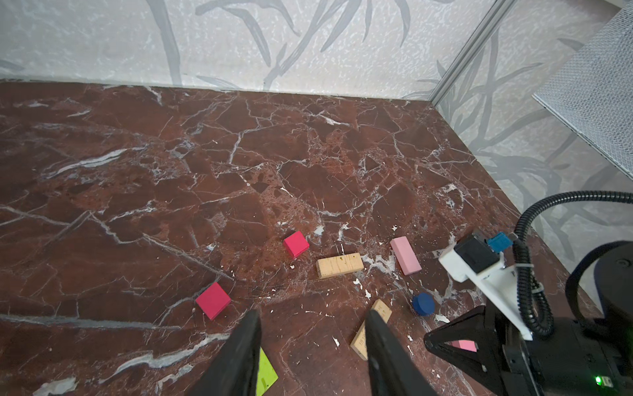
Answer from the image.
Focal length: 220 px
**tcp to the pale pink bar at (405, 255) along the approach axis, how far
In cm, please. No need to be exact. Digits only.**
25

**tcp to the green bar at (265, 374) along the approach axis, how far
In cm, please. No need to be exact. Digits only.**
8

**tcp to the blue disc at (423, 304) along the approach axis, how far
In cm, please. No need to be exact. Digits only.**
18

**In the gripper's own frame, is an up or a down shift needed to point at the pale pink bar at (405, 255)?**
down

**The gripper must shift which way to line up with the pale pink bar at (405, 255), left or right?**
right

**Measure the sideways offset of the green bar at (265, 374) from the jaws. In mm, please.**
left 55

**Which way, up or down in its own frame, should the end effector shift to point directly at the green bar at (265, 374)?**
down

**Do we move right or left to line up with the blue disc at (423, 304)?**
right

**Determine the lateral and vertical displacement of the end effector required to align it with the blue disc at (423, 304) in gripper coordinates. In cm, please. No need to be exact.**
right 18, then down 21

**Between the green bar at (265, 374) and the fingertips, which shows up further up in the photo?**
the fingertips

